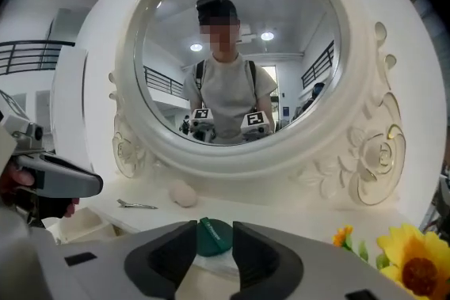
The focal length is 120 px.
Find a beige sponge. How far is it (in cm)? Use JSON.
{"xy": [183, 194], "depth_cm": 20.0}
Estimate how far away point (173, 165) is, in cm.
21.2
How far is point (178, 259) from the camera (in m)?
0.08
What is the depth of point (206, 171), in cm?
18.7
